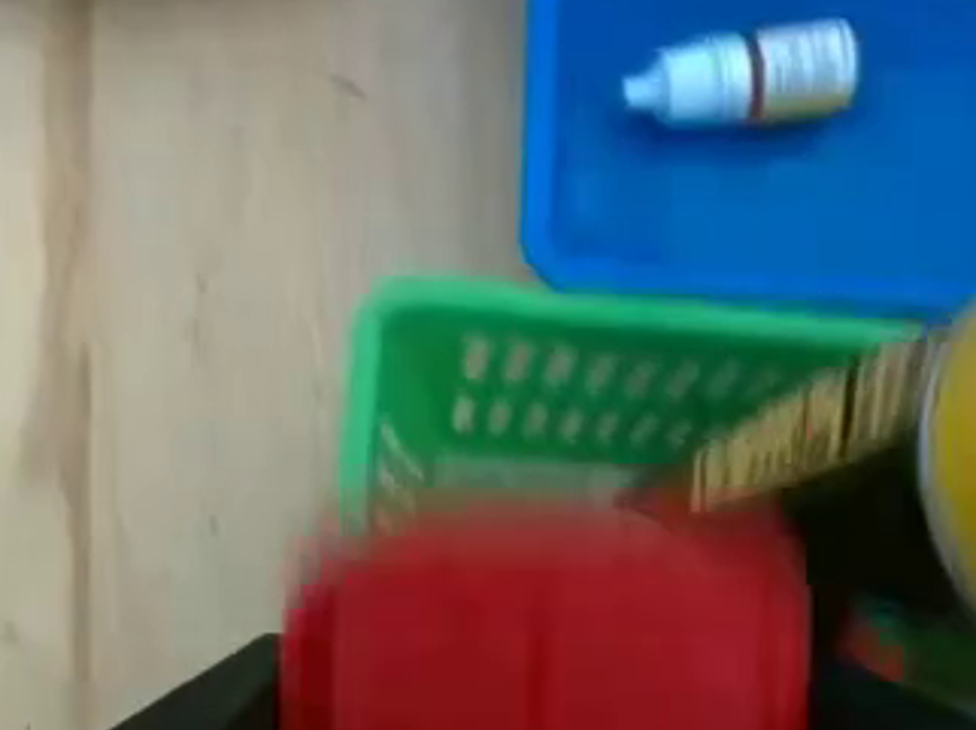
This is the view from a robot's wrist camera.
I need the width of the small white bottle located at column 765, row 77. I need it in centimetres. 1.9
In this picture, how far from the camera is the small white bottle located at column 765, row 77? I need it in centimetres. 20.4
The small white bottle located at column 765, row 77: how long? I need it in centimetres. 5.0
